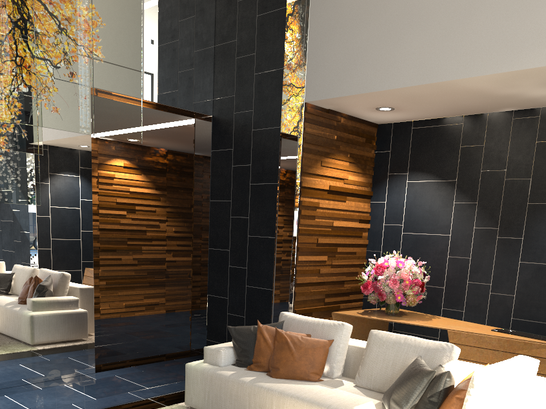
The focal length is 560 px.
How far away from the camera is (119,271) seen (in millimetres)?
9157

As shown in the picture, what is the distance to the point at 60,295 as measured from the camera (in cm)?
535

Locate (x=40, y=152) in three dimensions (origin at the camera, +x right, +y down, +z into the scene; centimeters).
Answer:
(-210, -45, 529)

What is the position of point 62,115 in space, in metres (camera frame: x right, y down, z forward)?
(-1.59, -0.64, 4.48)

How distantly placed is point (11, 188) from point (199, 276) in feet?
9.90

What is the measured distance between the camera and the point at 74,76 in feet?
15.0

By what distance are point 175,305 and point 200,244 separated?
11.5ft

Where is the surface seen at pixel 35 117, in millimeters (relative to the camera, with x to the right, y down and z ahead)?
(-1732, -609, 4330)

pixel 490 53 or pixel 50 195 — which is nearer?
pixel 490 53

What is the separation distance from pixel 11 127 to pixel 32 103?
0.81 ft

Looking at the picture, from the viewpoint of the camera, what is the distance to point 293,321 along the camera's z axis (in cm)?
461

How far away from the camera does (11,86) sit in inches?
166

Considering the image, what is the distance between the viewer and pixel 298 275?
5843 millimetres

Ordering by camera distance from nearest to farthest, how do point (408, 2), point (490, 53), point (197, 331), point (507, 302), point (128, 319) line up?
point (490, 53) < point (408, 2) < point (507, 302) < point (197, 331) < point (128, 319)

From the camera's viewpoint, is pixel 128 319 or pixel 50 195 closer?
pixel 50 195

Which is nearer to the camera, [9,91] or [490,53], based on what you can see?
[9,91]

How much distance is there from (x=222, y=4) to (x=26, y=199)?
3.52 metres

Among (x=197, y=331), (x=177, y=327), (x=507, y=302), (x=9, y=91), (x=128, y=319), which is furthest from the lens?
(x=128, y=319)

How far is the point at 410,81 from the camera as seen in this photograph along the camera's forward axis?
201 inches

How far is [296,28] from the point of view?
6.02 metres

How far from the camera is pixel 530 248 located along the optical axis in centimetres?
550

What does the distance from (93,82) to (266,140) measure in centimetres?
204

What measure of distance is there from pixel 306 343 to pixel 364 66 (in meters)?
2.61
